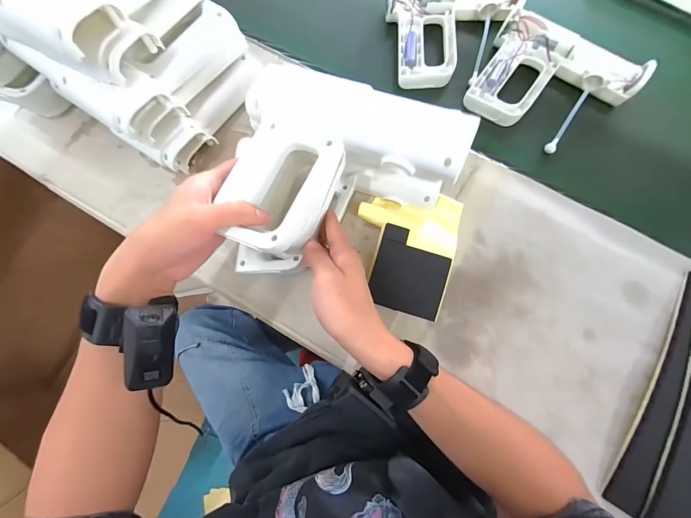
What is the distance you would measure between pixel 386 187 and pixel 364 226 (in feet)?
0.195

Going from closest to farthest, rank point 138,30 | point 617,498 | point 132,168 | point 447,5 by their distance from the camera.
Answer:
1. point 138,30
2. point 617,498
3. point 132,168
4. point 447,5

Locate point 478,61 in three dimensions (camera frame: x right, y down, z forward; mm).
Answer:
(203, -302, 468)

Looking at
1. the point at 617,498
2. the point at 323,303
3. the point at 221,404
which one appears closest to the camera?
the point at 323,303

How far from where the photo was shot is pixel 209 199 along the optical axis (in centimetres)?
27.0

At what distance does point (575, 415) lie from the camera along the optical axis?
0.375 metres

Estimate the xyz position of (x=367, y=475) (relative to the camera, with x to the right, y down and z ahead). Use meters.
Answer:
(0.026, 0.256, 0.374)

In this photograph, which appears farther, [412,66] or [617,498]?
[412,66]

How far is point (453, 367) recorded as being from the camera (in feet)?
1.250

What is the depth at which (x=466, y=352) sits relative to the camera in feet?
1.267

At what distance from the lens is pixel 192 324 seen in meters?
0.679

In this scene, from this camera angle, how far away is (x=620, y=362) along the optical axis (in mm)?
380

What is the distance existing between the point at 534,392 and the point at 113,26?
59.9cm

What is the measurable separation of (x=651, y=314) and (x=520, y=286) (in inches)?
6.40

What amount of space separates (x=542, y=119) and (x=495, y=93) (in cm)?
8.4

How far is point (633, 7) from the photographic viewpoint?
0.530 metres

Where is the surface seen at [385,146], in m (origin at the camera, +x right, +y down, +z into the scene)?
(0.036, -0.101, 0.276)

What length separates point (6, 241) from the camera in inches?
30.01

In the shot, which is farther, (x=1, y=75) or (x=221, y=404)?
(x=221, y=404)

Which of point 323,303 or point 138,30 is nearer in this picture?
point 323,303

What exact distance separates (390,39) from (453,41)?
0.315 ft

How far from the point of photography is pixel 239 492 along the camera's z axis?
17.69 inches

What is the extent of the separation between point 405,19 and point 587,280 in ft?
1.511
